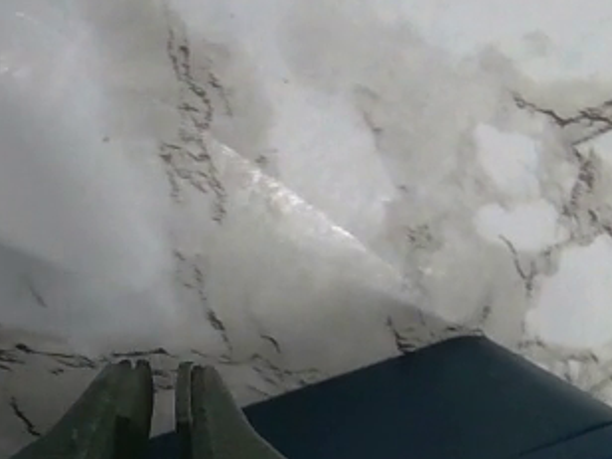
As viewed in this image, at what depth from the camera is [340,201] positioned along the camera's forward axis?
19.1cm

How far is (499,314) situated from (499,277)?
0.01m

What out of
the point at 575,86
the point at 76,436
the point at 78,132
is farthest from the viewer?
the point at 575,86

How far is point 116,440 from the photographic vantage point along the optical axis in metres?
0.11

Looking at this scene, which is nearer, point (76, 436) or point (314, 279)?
point (76, 436)

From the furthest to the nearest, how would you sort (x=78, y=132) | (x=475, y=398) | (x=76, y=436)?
1. (x=475, y=398)
2. (x=78, y=132)
3. (x=76, y=436)

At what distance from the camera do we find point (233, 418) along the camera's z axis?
0.360 ft

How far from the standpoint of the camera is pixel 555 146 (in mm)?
216

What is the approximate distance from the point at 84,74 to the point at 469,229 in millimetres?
107

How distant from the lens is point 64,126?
0.16 m

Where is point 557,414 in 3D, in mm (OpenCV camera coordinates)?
(55, 41, 178)

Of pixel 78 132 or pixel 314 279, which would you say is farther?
pixel 314 279

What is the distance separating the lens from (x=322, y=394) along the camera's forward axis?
19.5 cm

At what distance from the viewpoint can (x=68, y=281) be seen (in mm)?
166

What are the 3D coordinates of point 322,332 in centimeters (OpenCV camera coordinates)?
(0.4, 2.6, 19.8)

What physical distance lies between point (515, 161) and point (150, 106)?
0.324 ft

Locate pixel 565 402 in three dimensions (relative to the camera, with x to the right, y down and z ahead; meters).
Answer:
(0.058, 0.039, 0.182)

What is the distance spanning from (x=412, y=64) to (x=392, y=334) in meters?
0.07

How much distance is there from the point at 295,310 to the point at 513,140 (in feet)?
0.23

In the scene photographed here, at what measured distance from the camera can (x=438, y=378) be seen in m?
0.20

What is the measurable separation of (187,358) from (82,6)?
0.08 m

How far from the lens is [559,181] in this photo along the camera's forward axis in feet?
0.72

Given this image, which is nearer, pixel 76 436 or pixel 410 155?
pixel 76 436
